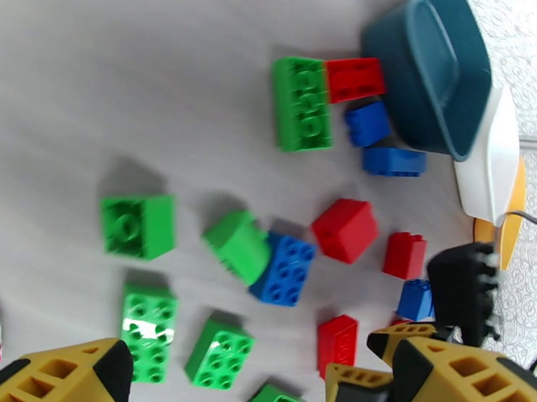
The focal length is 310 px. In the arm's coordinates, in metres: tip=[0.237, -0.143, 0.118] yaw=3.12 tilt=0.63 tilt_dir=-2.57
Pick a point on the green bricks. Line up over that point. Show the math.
Green bricks: at (219, 352)
Going straight down, the gripper lands at: (160, 273)
Gap right in the picture ≈ 0.030 m
Gap up in the picture ≈ -0.056 m
Picture right, in the arm's axes = (cos(yaw), sin(yaw)) = (cos(3.12), sin(3.12)) = (-1.000, 0.022)
Picture up, in the arm's axes = (-sin(yaw), cos(yaw)) = (-0.022, -1.000)
Move = gap right * picture right + gap up * picture up = 0.030 * (-1.000, 0.022) + (-0.056) * (-0.022, -1.000) = (-0.029, 0.057) m
Goal = tip + move = (0.237, -0.143) + (-0.029, 0.057) = (0.208, -0.086) m
Length of the move = sqrt((-0.029)^2 + 0.057^2) = 0.064 m
Lined up to begin with (within 0.02 m)? 0.064 >= 0.02, so no
